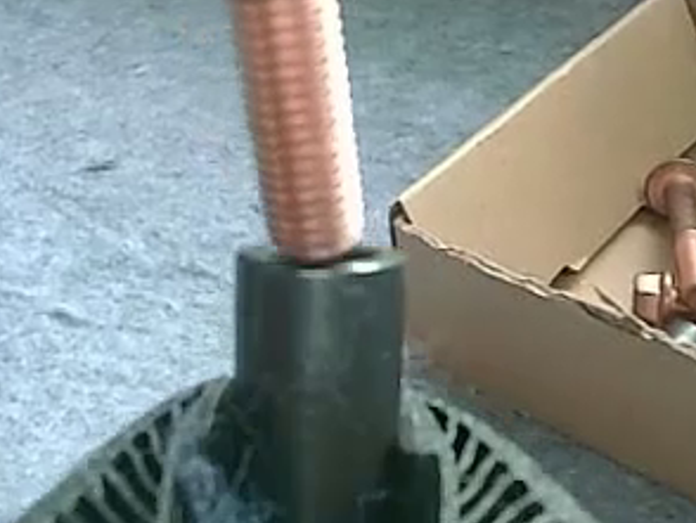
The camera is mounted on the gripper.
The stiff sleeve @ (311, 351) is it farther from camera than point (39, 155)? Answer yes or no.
no
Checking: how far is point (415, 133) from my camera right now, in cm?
I'd estimate 39.2cm.
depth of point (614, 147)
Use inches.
The depth is 12.8in.
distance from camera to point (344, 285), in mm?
About 105mm from the camera.
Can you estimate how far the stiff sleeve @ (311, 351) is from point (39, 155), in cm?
Just about 32.2cm.
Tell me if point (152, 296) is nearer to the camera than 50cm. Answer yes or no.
yes
